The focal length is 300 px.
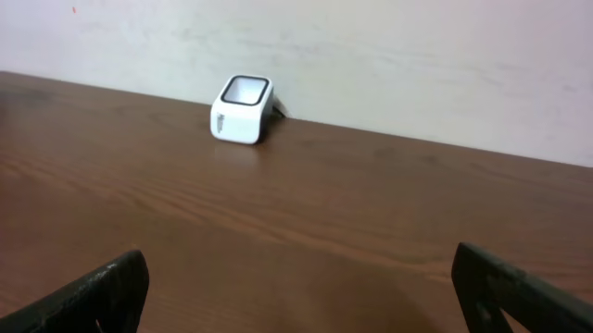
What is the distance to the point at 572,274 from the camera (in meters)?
0.311

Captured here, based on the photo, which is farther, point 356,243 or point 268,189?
point 268,189

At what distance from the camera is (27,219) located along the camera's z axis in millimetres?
329

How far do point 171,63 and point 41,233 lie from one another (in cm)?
43.5

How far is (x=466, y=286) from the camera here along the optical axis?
88 millimetres

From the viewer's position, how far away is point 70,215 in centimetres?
34.1

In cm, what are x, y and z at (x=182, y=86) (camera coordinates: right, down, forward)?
(-24.4, -17.3, 65.9)

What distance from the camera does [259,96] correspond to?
1.683 ft

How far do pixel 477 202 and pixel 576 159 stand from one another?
272 mm

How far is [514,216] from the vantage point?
1.273ft

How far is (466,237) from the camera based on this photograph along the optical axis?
1.146 feet

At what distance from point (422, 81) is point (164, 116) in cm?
48.9

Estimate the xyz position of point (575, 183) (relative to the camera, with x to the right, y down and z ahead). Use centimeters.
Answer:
(44.4, 2.9, 46.9)

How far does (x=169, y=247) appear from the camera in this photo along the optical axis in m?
0.309

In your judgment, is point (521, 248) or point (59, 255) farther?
point (521, 248)

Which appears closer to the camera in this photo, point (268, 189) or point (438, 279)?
point (438, 279)

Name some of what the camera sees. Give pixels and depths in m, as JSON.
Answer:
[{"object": "pale wall", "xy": [418, 55], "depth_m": 0.508}]

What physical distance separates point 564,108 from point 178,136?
64.9cm
